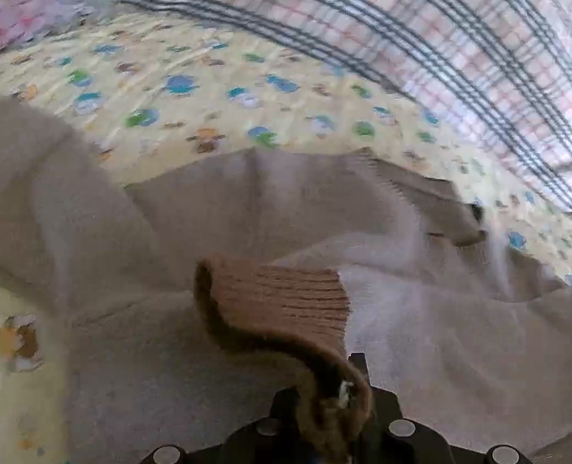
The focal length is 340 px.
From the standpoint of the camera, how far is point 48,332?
0.127 m

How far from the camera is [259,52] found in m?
0.359

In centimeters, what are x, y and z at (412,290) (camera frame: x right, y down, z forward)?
(9.0, 4.1, 22.5)

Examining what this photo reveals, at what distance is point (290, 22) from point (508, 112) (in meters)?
0.339

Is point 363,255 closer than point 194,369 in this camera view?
No

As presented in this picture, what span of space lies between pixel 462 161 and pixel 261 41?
29.7 centimetres

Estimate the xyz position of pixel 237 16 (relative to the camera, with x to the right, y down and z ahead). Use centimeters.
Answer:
(-7.2, -28.1, 37.0)

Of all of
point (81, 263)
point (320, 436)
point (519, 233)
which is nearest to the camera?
point (320, 436)

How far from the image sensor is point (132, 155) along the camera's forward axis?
0.222m

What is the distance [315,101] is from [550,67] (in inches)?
13.64

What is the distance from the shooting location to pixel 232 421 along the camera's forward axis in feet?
0.408

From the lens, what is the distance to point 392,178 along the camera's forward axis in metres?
0.296

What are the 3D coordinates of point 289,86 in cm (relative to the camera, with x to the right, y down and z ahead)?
(-0.1, -15.3, 33.2)

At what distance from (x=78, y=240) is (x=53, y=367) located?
6.8 cm

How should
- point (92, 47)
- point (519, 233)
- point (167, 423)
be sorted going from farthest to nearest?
point (519, 233)
point (92, 47)
point (167, 423)

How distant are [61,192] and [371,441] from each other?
20.2 cm

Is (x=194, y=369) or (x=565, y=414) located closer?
(x=194, y=369)

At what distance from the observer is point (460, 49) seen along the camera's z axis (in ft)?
1.183

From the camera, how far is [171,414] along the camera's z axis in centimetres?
12.1

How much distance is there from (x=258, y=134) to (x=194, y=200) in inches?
3.69

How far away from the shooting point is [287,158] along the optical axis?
26.0 centimetres

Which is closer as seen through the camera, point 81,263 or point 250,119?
point 81,263

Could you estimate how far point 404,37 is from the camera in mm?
366
